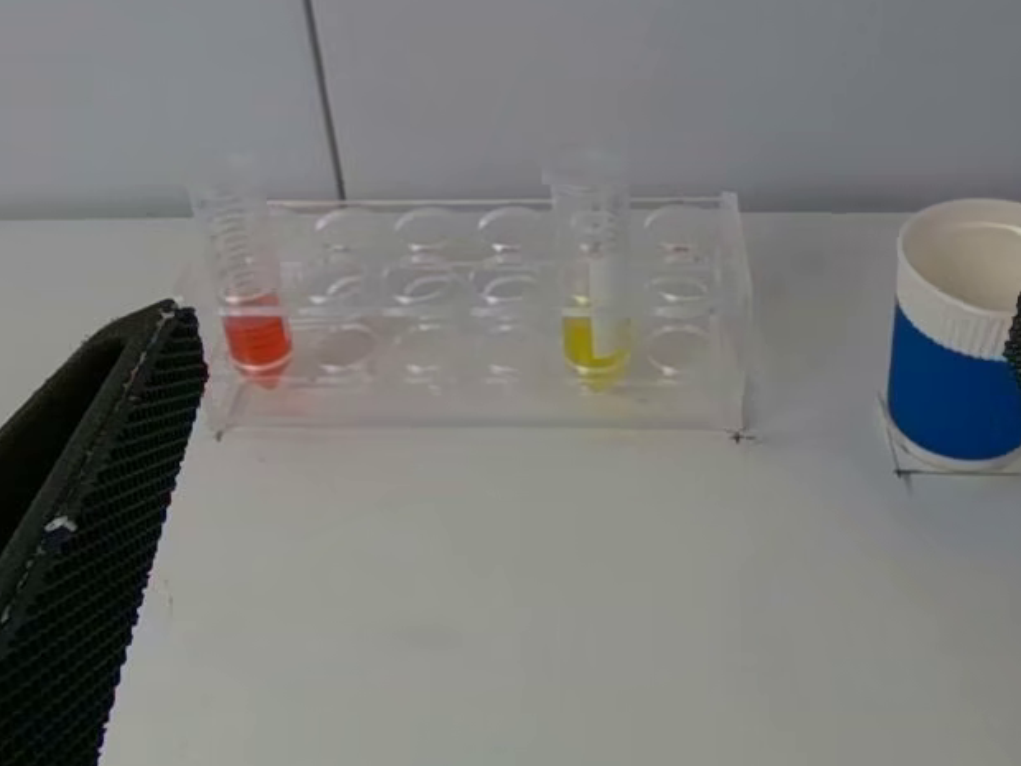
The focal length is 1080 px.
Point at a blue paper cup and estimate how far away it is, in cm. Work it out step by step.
Pixel: (980, 246)
Opposite edges: (991, 468), (1011, 202)
Size in the image = sqrt((1011 - 991)**2 + (468 - 202)**2) = 267 px
Real size ~ 10.7 cm
Depth = focal length * real size / size in the image = 1080 * 10.7 / 267 = 43.3 cm
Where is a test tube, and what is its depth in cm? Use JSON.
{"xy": [226, 213], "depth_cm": 44.0}
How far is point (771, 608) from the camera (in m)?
0.396
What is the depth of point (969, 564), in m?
0.408
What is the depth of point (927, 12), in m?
0.533
